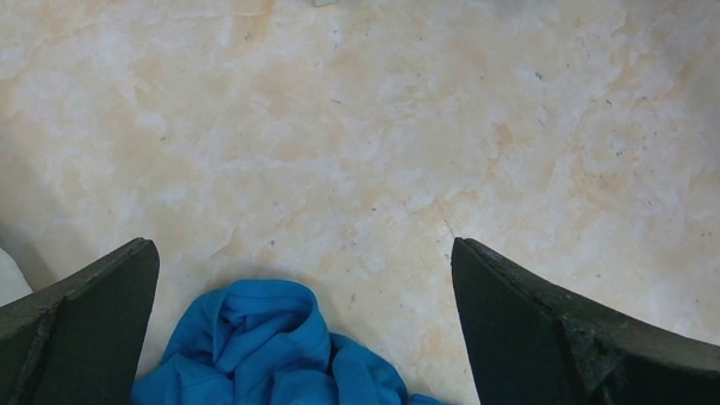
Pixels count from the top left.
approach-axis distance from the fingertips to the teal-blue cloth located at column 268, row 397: 1.8cm
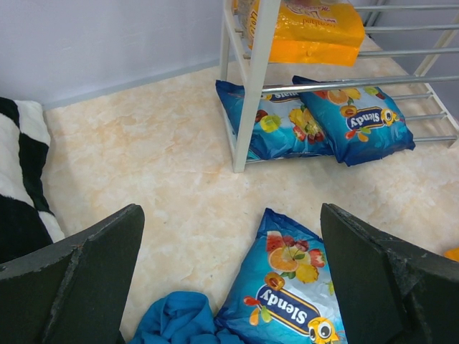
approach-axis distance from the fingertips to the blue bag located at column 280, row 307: 3.9cm
